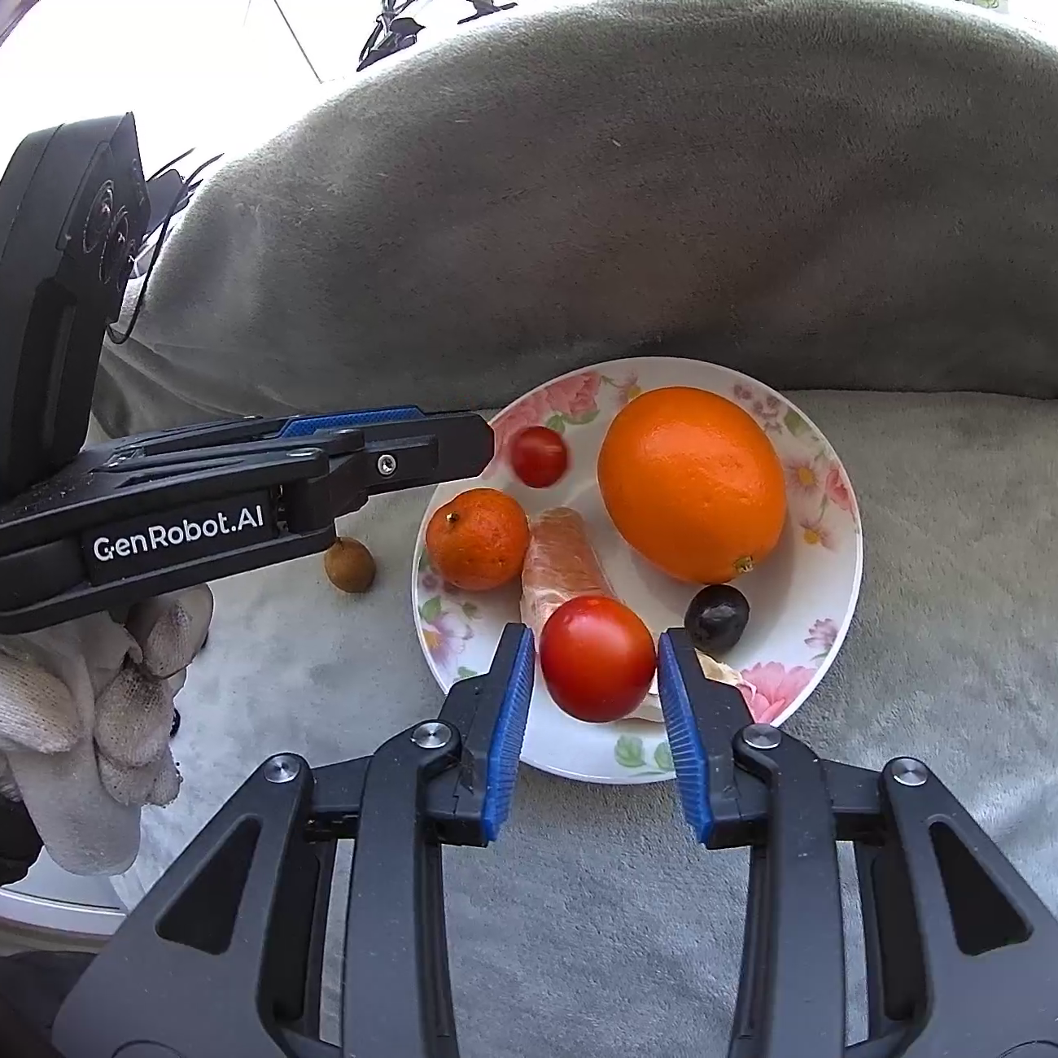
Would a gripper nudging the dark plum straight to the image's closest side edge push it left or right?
right
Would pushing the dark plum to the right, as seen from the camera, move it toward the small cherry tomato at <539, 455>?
no
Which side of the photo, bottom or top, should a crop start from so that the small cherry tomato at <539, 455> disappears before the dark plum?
top
